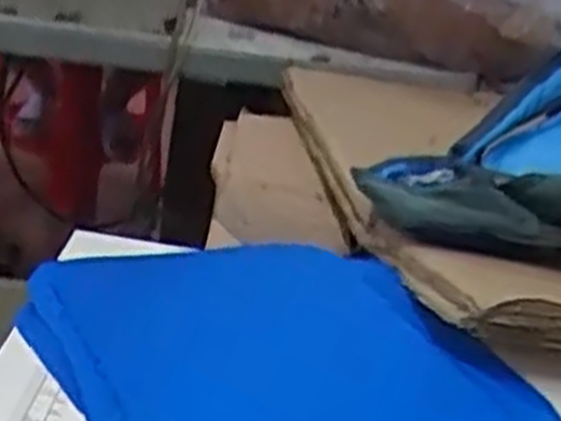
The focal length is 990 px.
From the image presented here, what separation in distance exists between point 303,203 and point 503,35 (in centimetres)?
48.9

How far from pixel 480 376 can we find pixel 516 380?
2.7 centimetres

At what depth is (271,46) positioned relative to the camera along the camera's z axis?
127.6 centimetres

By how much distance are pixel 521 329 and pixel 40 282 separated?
0.845ft

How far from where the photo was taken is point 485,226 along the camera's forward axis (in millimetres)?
643

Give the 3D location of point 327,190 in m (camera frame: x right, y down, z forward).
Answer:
(0.039, -0.016, 0.847)

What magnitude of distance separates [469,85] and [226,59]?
0.331 meters

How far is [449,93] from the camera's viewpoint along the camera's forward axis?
1366 mm

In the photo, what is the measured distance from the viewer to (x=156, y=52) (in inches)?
44.46

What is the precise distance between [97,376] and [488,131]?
1.521 feet

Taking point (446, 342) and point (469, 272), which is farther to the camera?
point (469, 272)

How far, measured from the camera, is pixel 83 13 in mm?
1219

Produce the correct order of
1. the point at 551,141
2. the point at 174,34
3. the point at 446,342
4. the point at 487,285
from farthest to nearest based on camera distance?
the point at 174,34, the point at 551,141, the point at 487,285, the point at 446,342

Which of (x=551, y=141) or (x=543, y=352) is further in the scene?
(x=551, y=141)

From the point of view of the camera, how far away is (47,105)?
2.197 m

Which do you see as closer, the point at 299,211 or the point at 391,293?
the point at 391,293

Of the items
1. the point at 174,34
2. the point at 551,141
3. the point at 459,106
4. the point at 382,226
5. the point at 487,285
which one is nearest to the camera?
the point at 487,285

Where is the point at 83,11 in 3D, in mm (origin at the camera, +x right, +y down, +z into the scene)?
(-242, -244, 1219)

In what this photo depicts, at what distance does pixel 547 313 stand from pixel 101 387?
9.37 inches

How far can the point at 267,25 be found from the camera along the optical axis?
1311 millimetres

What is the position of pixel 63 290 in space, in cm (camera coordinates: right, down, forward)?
(-11.7, 4.3, 52.6)

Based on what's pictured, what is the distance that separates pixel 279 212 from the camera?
2.754ft

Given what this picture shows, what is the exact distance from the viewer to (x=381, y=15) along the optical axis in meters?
1.174
